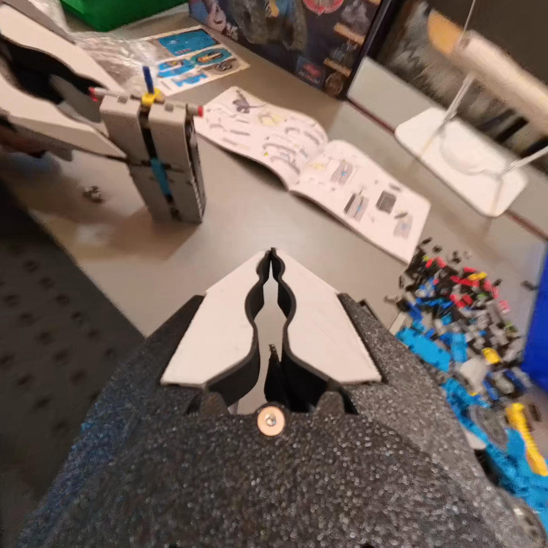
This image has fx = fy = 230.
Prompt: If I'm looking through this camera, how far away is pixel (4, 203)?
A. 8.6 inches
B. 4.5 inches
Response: A.

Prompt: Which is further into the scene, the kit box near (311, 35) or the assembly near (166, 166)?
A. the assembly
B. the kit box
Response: B.

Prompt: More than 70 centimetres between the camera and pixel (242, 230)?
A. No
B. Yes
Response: A.

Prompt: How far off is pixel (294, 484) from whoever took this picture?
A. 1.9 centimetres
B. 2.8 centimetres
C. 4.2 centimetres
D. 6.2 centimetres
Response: C.

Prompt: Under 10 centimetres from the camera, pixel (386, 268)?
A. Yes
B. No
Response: B.

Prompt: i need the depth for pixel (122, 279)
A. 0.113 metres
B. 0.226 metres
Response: B.

